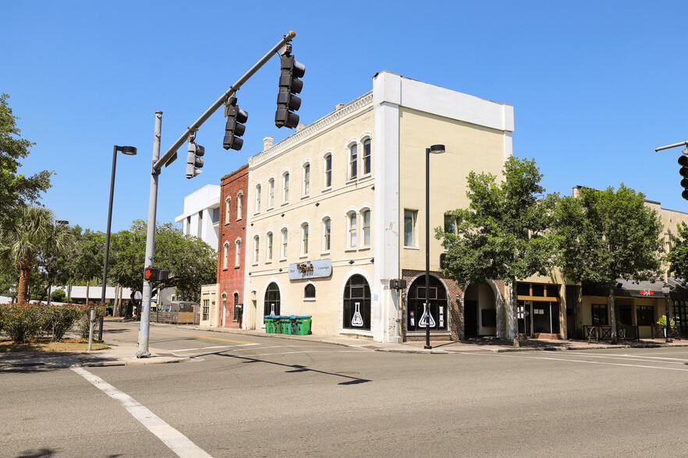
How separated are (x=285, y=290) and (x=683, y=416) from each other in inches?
1100

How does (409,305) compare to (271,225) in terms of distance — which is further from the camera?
(271,225)

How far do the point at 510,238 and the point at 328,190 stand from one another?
11.6m

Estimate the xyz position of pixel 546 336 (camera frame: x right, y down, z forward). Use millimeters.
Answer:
(11586, 6184, 31016)

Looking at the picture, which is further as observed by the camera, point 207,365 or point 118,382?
point 207,365

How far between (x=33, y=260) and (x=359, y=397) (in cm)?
2125

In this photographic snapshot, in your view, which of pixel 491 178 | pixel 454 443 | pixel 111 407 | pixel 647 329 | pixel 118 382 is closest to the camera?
pixel 454 443

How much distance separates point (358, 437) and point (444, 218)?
2239 centimetres

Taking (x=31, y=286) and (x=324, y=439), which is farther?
(x=31, y=286)

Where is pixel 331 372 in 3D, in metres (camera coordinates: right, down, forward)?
(-0.29, 3.46, 13.04)

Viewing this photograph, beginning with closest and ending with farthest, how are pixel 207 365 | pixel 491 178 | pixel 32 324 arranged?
pixel 207 365 → pixel 32 324 → pixel 491 178

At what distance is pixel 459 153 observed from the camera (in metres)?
29.2

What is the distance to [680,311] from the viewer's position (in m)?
37.2

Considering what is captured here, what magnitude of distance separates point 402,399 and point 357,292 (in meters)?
18.8

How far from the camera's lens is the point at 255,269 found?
38531 millimetres

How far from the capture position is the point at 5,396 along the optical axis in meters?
9.10

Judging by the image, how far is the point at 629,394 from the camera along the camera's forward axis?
32.3 feet

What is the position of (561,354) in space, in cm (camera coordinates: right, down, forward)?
(849, 490, 2119)

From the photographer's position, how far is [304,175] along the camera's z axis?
111 ft

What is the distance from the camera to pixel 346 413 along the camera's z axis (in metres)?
7.86

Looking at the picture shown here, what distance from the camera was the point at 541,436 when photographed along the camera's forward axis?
6559 millimetres

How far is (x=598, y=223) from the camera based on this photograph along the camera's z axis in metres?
28.2

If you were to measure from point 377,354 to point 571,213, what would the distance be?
1470cm
